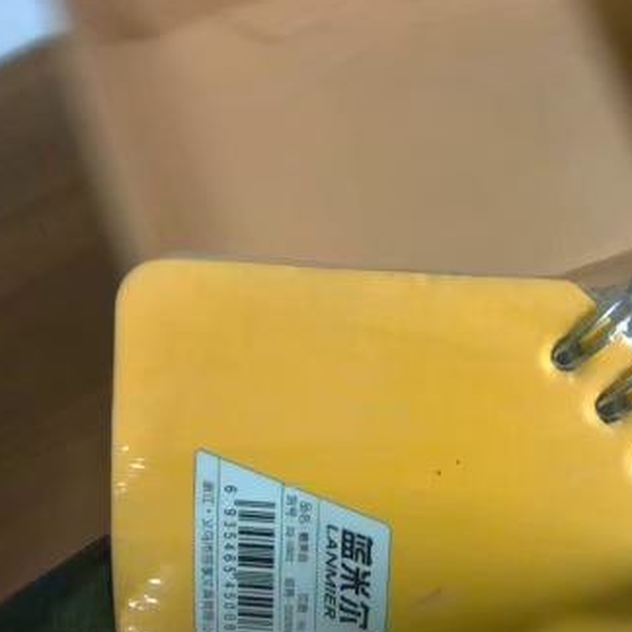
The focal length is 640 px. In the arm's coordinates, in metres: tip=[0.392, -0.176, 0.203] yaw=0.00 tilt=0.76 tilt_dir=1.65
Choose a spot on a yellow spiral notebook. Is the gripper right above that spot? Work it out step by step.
Yellow spiral notebook: at (420, 473)
Spot straight below the gripper: (405, 564)
Gap right in the picture ≈ 0.003 m
Gap up in the picture ≈ 0.011 m
Picture right, in the arm's axes = (cos(yaw), sin(yaw)) = (cos(0.00), sin(0.00)) = (1.000, 0.000)
Picture up, in the arm's axes = (-sin(yaw), cos(yaw)) = (0.000, 1.000)
Move = gap right × picture right + gap up × picture up = 0.003 × (1.000, 0.000) + 0.011 × (0.000, 1.000) = (0.003, 0.011) m
New position = tip + move = (0.392, -0.176) + (0.003, 0.011) = (0.395, -0.165) m
Length of the move = √(0.003² + 0.011²) = 0.011 m
Lined up (within 0.02 m)? 0.011 < 0.02, so yes
